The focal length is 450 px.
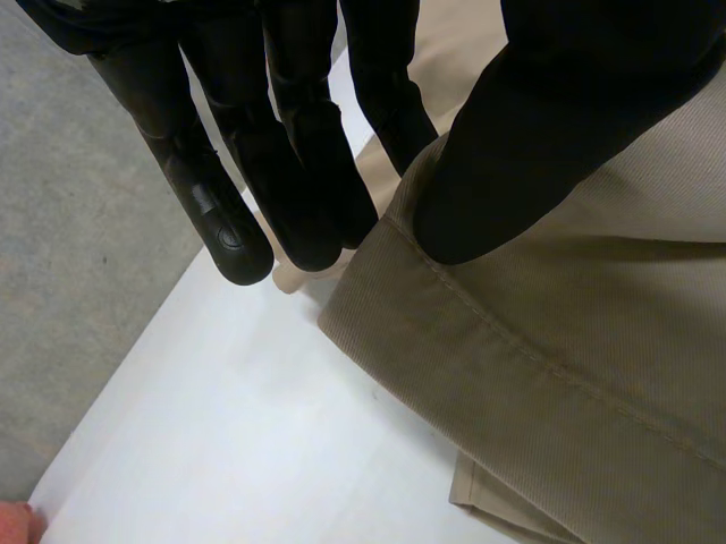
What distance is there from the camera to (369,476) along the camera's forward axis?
23.8 centimetres

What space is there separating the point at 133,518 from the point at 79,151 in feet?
1.535

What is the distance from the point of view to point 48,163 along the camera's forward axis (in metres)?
0.573

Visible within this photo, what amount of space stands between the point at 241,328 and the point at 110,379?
1.166 ft

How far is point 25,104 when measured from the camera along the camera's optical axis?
55.1 cm

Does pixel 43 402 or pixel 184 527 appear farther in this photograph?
pixel 43 402

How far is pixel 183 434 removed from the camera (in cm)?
39.2

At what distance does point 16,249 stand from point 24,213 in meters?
0.048

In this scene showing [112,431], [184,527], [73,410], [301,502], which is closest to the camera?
[301,502]

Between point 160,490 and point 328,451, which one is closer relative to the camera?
point 328,451

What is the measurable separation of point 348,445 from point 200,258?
48.5 cm

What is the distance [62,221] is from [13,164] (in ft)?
0.280

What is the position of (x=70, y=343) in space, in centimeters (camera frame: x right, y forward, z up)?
(-41.4, 62.4, -9.6)

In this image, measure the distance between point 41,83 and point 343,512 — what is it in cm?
62.8

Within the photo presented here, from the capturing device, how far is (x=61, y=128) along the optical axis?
575 millimetres

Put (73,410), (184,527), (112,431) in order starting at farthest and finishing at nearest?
(73,410) > (112,431) > (184,527)

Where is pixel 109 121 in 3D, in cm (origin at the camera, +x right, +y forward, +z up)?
(-34.7, 60.1, 21.0)

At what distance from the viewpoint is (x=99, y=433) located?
555mm

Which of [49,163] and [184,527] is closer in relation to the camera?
[184,527]

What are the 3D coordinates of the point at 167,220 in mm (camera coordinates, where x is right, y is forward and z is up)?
(-294, 663, 83)

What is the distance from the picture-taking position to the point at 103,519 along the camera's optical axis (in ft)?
1.356

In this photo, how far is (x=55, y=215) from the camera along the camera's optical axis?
1.925 feet

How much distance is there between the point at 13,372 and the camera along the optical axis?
0.593 meters
